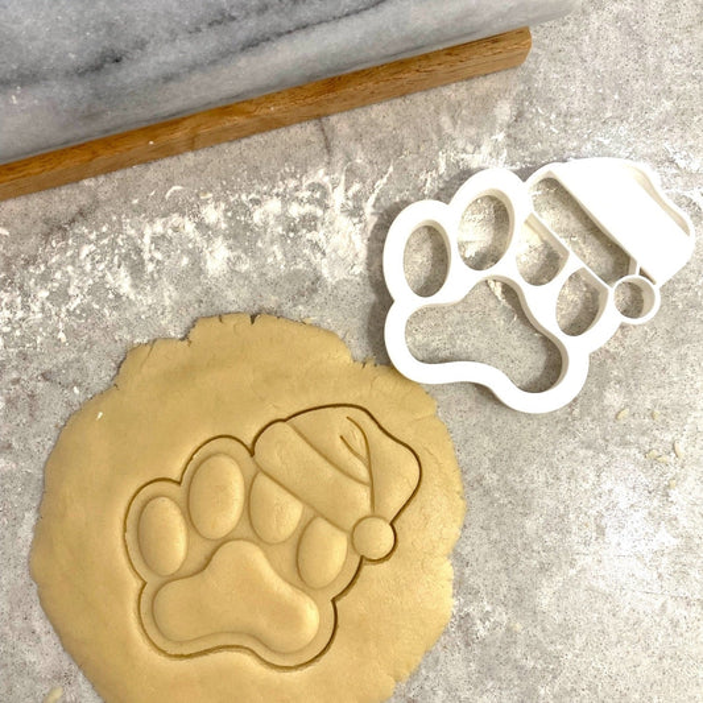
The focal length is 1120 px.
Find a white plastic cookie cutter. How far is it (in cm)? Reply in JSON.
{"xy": [606, 206], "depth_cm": 30.1}
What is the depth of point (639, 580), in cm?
30.5
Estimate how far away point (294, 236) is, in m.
0.307
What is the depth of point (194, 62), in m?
0.272
